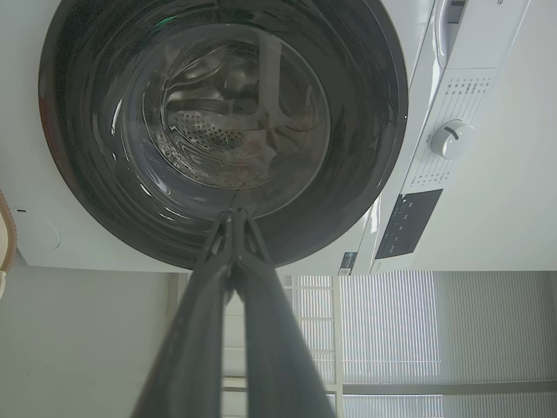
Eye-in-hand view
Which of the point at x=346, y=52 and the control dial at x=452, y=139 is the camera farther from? control dial at x=452, y=139
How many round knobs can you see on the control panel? Just one
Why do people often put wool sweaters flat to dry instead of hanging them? Wet wool is heavy and can stretch out of shape when it hangs.
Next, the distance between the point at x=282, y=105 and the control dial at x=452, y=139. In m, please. 0.259
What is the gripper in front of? The gripper is in front of the round door of a washing machine.
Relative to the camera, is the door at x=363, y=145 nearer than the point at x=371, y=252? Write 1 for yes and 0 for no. 1
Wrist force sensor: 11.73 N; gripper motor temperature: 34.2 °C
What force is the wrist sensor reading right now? The wrist force sensor reads 11.73 N.
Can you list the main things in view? Washing machine, gripper, window blinds, wall
